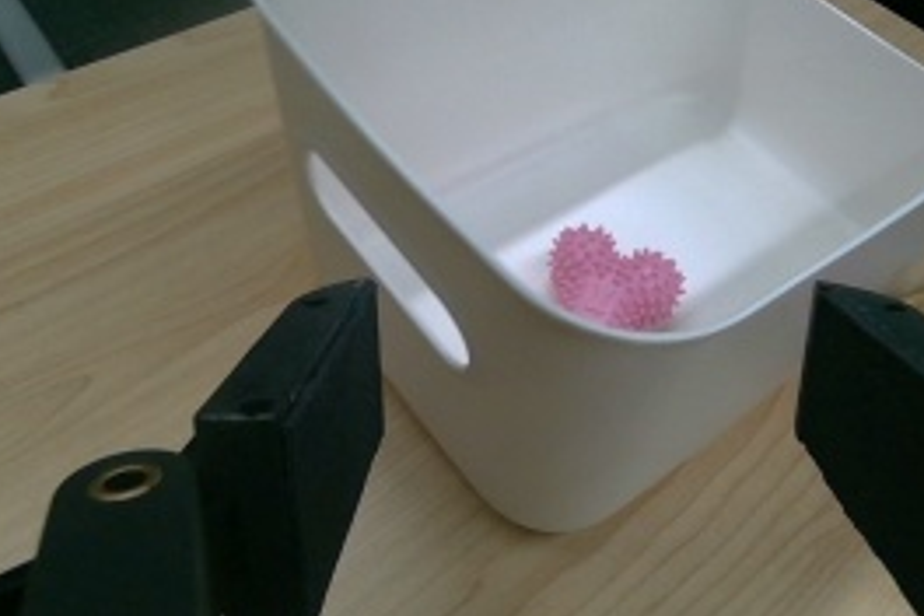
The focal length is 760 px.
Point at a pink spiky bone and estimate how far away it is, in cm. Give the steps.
Location: (617, 288)
Edge pixels: (549, 255), (676, 306)
Size in pixels = √((676 − 549)² + (306 − 255)²) = 137 px
Actual size ≈ 5.6 cm
Depth = focal length × actual size ÷ size in pixels = 760 × 5.6 ÷ 137 = 31.1 cm
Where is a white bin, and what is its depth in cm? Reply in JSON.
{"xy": [565, 57], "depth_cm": 35.6}
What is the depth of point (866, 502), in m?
0.087
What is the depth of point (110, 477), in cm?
6.8
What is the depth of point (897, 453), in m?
0.081
